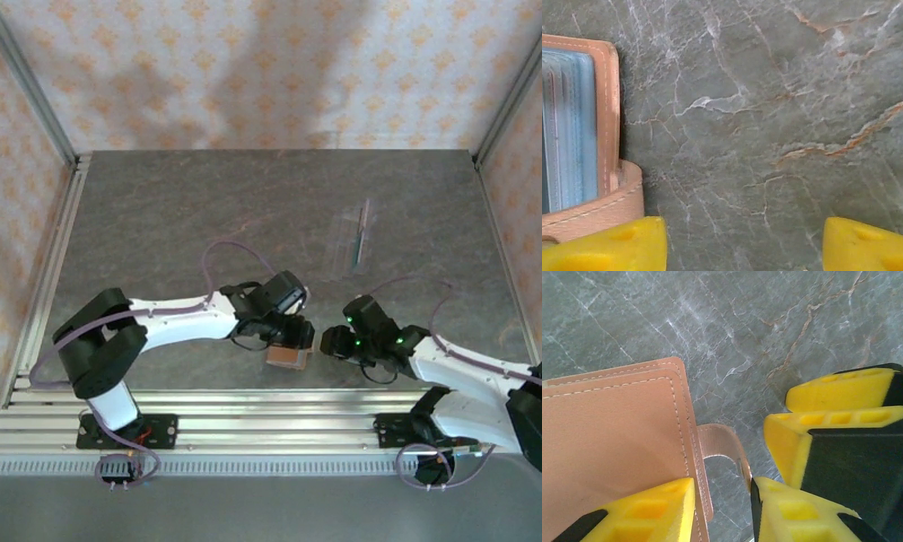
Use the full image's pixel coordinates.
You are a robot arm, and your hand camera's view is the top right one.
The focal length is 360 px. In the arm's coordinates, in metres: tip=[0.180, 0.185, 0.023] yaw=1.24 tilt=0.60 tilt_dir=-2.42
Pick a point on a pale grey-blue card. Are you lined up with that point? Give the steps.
Pale grey-blue card: pixel (583, 116)
Going straight down, the gripper lands at: (764, 216)
Offset right in the image ≈ -0.063 m
Offset up in the image ≈ 0.025 m
Image right, in the arm's axes = (cos(yaw), sin(yaw)) = (cos(1.24), sin(1.24)) = (0.325, 0.946)
Image up, in the arm's axes = (-sin(yaw), cos(yaw)) = (-0.946, 0.325)
Move = offset right × image right + offset up × image up = -0.063 × (0.325, 0.946) + 0.025 × (-0.946, 0.325) = (-0.044, -0.051) m
Goal = tip + move = (0.180, 0.185) + (-0.044, -0.051) = (0.136, 0.134) m
Length of the move = √((-0.044)² + (-0.051)²) = 0.067 m
Lined up (within 0.02 m)? 0.067 ≥ 0.02, so no
